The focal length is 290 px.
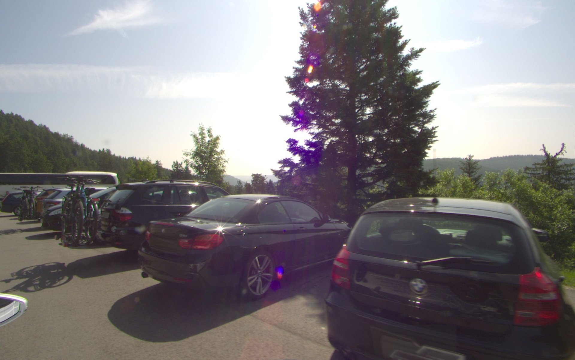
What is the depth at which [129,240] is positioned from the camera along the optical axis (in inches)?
220

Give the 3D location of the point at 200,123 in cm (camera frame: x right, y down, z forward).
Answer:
(-433, -293, 1453)

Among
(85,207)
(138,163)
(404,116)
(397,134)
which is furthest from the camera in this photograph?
(138,163)

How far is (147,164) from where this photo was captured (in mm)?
27362

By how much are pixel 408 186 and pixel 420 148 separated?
134 centimetres

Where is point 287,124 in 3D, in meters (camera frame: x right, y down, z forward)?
(-0.03, -2.69, 13.57)

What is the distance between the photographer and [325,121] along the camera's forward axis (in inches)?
425

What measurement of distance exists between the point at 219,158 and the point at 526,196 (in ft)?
52.1

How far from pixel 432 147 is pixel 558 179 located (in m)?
53.0

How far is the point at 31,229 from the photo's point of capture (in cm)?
1112

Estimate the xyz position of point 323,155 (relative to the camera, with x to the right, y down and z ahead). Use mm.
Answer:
(1300, -1029, 10632)

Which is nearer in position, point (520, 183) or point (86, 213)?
point (86, 213)

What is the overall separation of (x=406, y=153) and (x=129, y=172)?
24762 mm

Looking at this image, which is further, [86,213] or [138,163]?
[138,163]

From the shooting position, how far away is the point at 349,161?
10770 millimetres

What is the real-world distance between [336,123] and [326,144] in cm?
110

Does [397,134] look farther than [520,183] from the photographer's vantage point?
No

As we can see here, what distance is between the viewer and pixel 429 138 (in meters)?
10.6

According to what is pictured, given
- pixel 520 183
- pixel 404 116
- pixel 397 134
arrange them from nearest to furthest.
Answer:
pixel 397 134 → pixel 404 116 → pixel 520 183

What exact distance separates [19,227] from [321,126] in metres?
12.8

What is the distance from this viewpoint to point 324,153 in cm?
1134

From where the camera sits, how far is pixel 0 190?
94.3 feet

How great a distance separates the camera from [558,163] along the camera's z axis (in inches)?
1826
